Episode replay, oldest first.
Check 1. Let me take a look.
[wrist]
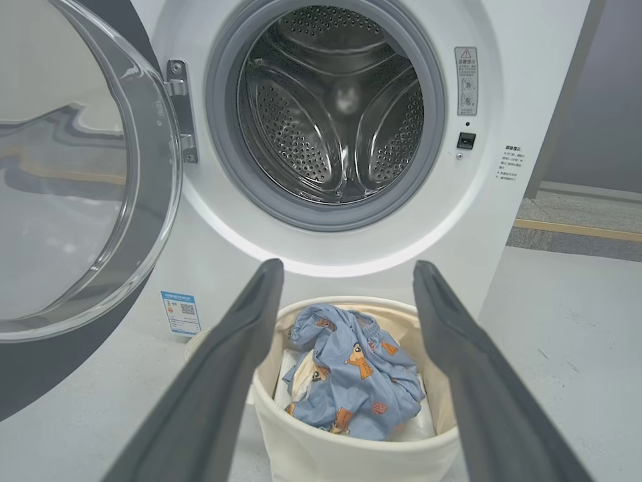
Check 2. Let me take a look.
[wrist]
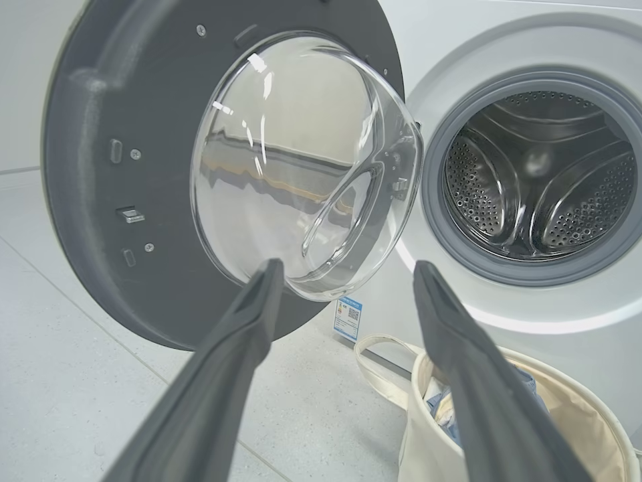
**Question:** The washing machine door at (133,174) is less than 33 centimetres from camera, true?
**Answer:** yes

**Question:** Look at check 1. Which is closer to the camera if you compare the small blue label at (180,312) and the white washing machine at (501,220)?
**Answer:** the white washing machine

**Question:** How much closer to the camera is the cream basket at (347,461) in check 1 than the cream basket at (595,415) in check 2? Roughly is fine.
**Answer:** 7 centimetres

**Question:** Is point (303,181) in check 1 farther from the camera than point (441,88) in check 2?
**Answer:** yes

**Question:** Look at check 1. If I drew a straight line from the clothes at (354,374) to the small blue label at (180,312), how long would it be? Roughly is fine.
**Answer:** 43 centimetres

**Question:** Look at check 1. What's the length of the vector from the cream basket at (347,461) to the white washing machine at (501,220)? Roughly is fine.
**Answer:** 38 centimetres

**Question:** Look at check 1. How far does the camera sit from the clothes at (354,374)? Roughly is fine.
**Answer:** 44 centimetres

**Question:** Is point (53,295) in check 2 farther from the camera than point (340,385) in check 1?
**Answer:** yes

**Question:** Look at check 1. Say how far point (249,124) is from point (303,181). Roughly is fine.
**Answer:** 13 centimetres

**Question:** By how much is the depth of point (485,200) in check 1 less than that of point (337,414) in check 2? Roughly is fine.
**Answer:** 22 centimetres

